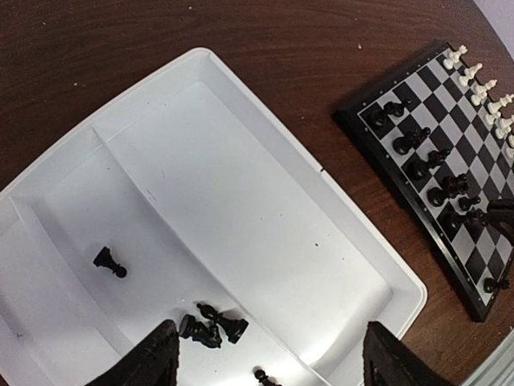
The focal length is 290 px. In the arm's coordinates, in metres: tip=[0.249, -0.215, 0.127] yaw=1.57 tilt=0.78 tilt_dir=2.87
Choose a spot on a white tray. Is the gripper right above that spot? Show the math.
White tray: at (244, 169)
Where the gripper would land: (231, 309)
Offset right in the image ≈ 0.007 m
Offset up in the image ≈ 0.106 m
Image right, in the arm's axes = (cos(yaw), sin(yaw)) = (cos(1.57), sin(1.57)) = (0.001, 1.000)
Image up, in the arm's axes = (-sin(yaw), cos(yaw)) = (-1.000, 0.001)
Move = offset right · image right + offset up · image up = 0.007 · (0.001, 1.000) + 0.106 · (-1.000, 0.001) = (-0.106, 0.007) m
New position = tip + move = (0.249, -0.215) + (-0.106, 0.007) = (0.143, -0.208) m
Length of the move = √((-0.106)² + 0.007²) = 0.106 m
Lined up (within 0.02 m)? 0.106 ≥ 0.02, so no
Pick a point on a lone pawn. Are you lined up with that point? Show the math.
Lone pawn: at (111, 262)
Where the gripper would land: (231, 309)
Offset right in the image ≈ -0.086 m
Offset up in the image ≈ 0.028 m
Image right, in the arm's axes = (cos(yaw), sin(yaw)) = (cos(1.57), sin(1.57)) = (0.001, 1.000)
Image up, in the arm's axes = (-sin(yaw), cos(yaw)) = (-1.000, 0.001)
Move = offset right · image right + offset up · image up = -0.086 · (0.001, 1.000) + 0.028 · (-1.000, 0.001) = (-0.028, -0.086) m
New position = tip + move = (0.249, -0.215) + (-0.028, -0.086) = (0.221, -0.301) m
Length of the move = √((-0.028)² + (-0.086)²) = 0.090 m
Lined up (within 0.02 m)? 0.090 ≥ 0.02, so no
